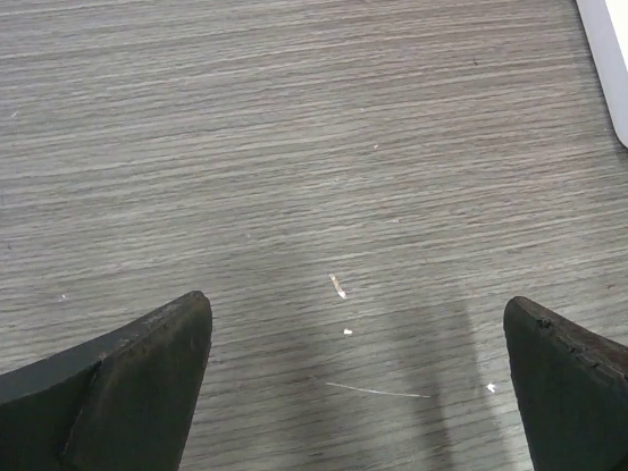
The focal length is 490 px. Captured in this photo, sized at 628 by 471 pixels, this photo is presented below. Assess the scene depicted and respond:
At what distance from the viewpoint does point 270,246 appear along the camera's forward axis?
7.63 inches

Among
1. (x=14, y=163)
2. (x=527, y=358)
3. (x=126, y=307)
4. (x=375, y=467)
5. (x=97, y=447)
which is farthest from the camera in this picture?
(x=14, y=163)

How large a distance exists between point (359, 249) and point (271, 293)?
0.123ft

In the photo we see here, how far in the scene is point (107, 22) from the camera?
238 mm

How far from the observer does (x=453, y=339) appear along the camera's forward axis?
0.177 meters

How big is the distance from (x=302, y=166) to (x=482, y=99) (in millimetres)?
87

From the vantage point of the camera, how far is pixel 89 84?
22.5cm

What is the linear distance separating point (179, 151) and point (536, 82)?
0.531ft

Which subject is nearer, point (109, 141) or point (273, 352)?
point (273, 352)

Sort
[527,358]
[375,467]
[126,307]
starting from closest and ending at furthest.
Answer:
[527,358], [375,467], [126,307]

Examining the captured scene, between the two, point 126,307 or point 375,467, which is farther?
point 126,307

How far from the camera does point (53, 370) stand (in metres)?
0.092

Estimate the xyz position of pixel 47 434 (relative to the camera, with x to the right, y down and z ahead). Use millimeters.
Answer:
(-39, 29, 76)

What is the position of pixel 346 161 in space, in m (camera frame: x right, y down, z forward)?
(0.014, -0.031, 0.206)

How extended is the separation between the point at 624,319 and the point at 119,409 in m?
0.176

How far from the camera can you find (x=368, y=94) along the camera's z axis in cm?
21.8

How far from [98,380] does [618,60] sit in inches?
9.01

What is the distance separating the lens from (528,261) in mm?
187

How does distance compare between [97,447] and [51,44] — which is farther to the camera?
[51,44]

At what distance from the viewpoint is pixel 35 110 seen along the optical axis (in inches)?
8.69

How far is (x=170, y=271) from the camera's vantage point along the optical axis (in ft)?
0.629

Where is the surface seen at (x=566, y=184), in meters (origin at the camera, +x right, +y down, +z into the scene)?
(0.107, -0.022, 0.199)

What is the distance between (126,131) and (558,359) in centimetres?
18.7
